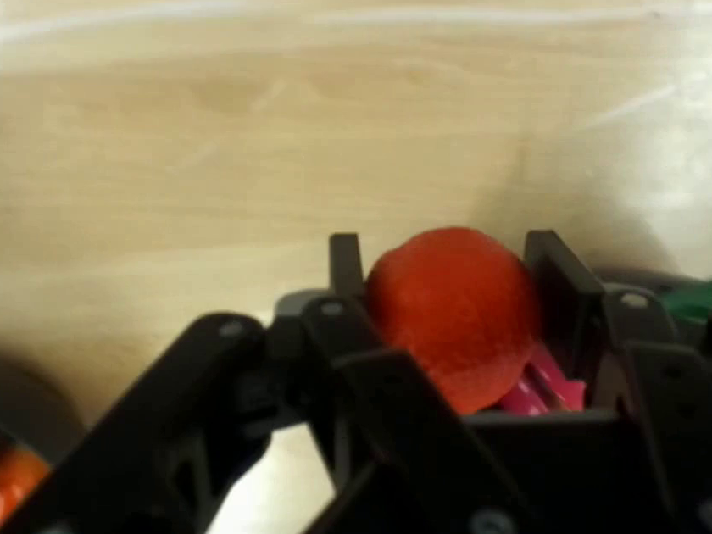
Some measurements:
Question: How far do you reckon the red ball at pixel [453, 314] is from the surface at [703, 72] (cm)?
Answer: About 20.3 cm.

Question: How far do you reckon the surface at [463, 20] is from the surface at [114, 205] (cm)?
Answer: About 17.5 cm.

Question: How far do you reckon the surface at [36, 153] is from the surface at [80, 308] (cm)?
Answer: About 7.8 cm.

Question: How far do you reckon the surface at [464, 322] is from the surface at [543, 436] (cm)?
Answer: About 4.8 cm.

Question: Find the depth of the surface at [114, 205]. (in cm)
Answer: About 28.8 cm.

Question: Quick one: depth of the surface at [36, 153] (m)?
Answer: About 0.278 m.

